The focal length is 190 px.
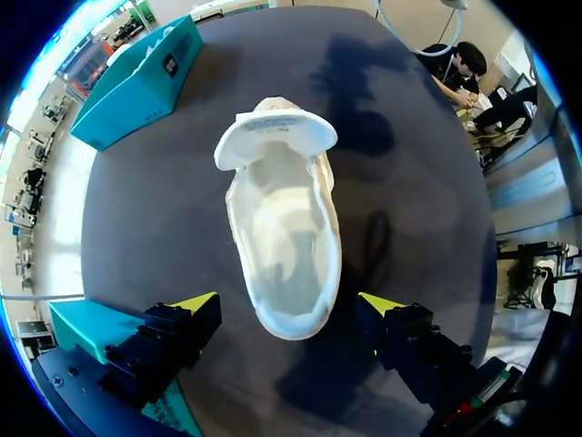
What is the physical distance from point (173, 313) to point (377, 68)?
512mm

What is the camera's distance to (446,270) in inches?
8.63

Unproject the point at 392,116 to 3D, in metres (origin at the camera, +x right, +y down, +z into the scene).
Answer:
(0.184, -0.190, 0.268)

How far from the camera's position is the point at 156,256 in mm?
254

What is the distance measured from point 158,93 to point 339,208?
1.304 ft

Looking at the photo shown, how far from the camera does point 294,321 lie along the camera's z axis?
4.91 inches

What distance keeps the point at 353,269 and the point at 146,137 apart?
18.22 inches

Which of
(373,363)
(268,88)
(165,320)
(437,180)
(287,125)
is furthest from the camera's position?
(268,88)

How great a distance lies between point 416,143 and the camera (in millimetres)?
257

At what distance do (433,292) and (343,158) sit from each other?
0.805 ft

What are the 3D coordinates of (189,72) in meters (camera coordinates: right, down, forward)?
(-0.257, -0.388, 0.331)

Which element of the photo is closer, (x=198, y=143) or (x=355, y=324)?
(x=355, y=324)

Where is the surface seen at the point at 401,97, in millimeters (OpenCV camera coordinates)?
(225, -250, 275)

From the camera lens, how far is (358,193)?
0.817 ft

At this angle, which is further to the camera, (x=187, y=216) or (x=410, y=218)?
(x=187, y=216)

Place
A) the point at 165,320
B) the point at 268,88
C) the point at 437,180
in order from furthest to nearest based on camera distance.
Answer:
the point at 268,88 → the point at 437,180 → the point at 165,320

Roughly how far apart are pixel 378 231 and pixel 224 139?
221 mm

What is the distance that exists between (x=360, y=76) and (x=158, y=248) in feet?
1.62

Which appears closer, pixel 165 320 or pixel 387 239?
pixel 165 320

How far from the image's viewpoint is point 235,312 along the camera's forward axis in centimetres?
23.3

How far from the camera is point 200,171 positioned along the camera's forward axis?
0.27 meters

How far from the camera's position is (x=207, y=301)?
0.282 ft

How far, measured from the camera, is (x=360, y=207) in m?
0.25
